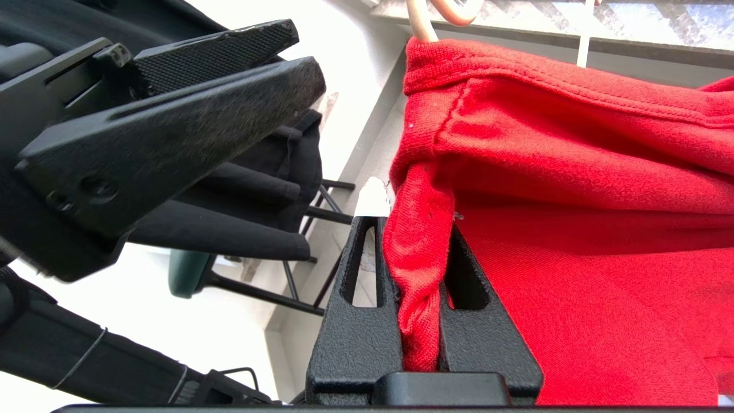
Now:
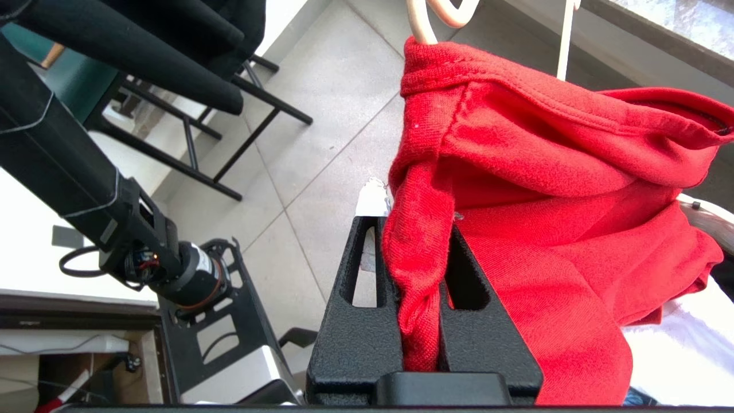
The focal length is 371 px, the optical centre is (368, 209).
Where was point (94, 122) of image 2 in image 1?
[206, 280]
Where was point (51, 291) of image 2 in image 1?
out of view
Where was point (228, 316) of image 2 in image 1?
out of view
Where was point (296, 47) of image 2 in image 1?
[365, 164]
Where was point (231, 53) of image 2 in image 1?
[294, 203]
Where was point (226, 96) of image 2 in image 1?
[293, 247]
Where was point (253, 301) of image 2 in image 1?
out of view
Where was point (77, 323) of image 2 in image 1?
out of view
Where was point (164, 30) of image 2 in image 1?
[233, 204]
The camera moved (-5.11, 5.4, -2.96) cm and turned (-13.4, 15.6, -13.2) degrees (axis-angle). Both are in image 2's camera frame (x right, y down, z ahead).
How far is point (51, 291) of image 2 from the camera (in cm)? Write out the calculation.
Same point in image 1: out of view, so can't triangulate
Estimated depth ~ 115.3 cm
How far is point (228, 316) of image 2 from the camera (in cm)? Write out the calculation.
Same point in image 1: out of view, so can't triangulate
Estimated depth ~ 57.5 cm
